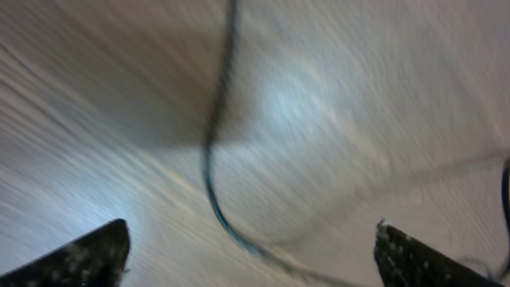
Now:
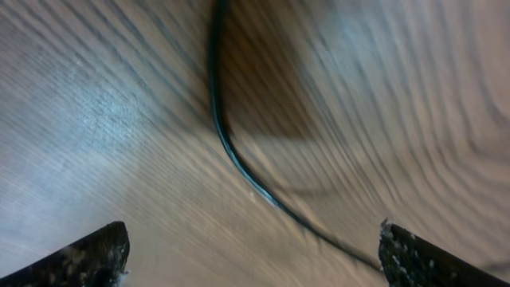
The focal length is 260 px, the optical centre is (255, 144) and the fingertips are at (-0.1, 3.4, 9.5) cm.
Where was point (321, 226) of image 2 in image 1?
[303, 266]
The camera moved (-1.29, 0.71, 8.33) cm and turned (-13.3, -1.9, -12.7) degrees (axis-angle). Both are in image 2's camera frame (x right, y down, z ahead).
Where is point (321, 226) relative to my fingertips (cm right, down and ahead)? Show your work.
Match in image 1: (303, 266)
Lens distortion: small
Without the rotation = (303, 266) rotated by (13.3, 1.9, 12.7) degrees = (288, 207)
Shift in x = 288 - 321 = -33 px
Pixels from centre = 288 - 255 = 33 px
Depth = (focal length · move right - pixels from centre · move ahead) / shift = (260 · (-1.29) - 33 · 8.33) / (-33) = (-335.4 - 274.89) / (-33) = -610.29 / (-33) = 18.5 cm
Right of the camera = (x - centre x) · depth / focal length = (321 - 255) · 18.5 / 260 = 4.7 cm
Down from the camera = (y - centre y) · depth / focal length = (226 - 144) · 18.5 / 260 = 5.8 cm
From the fingertips = (right, down, depth) - fingertips = (4.7, 5.8, 18.5) - (-0.1, 3.4, 9.5) = (4.8, 2.4, 9.0) cm
Between the fingers? no
